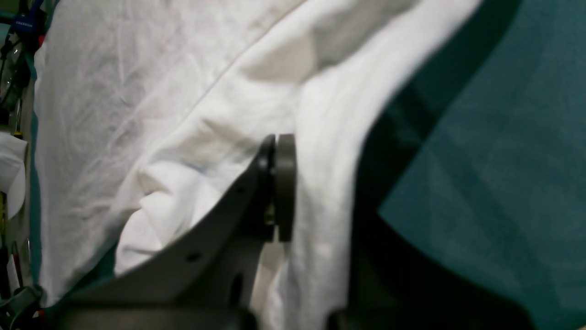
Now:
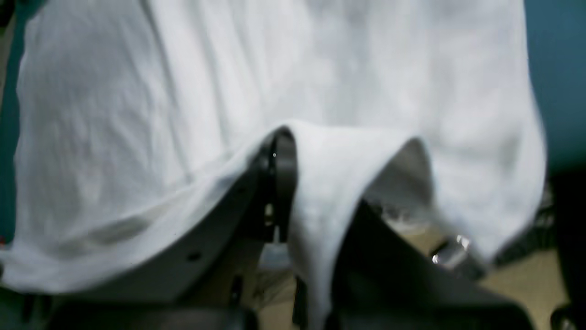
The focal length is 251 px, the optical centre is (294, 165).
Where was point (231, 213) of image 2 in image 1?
on the gripper
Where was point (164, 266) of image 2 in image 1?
on the gripper
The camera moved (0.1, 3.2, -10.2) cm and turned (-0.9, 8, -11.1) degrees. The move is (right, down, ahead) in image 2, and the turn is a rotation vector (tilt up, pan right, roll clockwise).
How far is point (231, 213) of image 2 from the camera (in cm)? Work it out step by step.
Match in image 1: it moves with the camera, so can't triangulate
Estimated depth ≈ 7.3 cm
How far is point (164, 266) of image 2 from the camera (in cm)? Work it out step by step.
Match in image 1: it moves with the camera, so can't triangulate
Estimated depth ≈ 5.3 cm
